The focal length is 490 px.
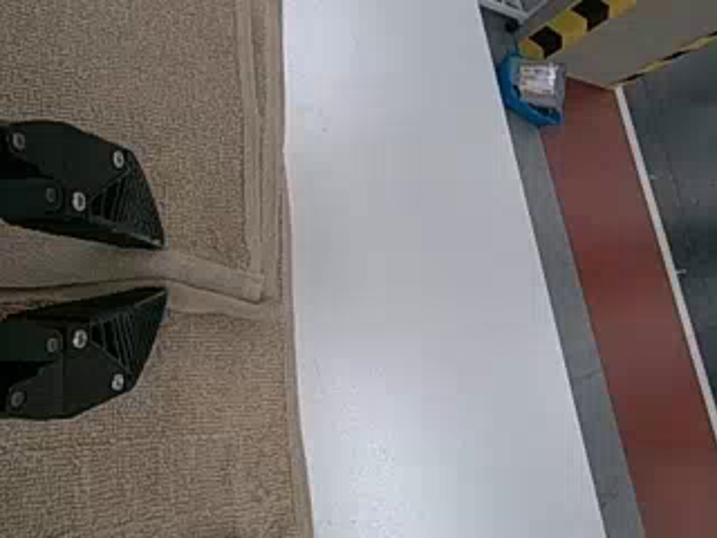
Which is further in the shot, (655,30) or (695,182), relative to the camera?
(695,182)

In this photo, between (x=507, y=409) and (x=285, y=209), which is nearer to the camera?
(x=285, y=209)

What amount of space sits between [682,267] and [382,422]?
2.951m

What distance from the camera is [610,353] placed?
202.9cm

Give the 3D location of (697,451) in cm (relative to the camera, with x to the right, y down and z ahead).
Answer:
(153.6, 82.9, 228.8)

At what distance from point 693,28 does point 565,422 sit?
8.040 feet

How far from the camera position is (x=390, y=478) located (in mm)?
274

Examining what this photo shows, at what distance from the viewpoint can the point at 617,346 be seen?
207.5 centimetres

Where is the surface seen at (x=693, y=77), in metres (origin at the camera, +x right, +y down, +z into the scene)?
(2.412, -1.386, 3.629)

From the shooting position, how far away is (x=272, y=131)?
263 mm

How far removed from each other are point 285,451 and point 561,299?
6.056ft

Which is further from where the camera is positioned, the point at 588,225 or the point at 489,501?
the point at 588,225

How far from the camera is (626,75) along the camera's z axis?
8.063 ft

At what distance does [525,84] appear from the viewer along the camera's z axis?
1.935m

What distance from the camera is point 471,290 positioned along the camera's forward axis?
34.9 cm

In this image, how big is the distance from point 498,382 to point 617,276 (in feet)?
7.058

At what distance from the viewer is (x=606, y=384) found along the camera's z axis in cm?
194.9

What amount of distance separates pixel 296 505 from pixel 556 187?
6.828 feet

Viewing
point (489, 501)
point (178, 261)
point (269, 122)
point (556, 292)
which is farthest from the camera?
point (556, 292)

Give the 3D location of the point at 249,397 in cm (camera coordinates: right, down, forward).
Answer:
(-5.4, 6.4, 23.7)

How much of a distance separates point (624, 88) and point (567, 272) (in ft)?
4.794

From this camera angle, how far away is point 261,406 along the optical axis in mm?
240

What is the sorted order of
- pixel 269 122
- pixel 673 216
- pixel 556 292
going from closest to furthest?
pixel 269 122 < pixel 556 292 < pixel 673 216
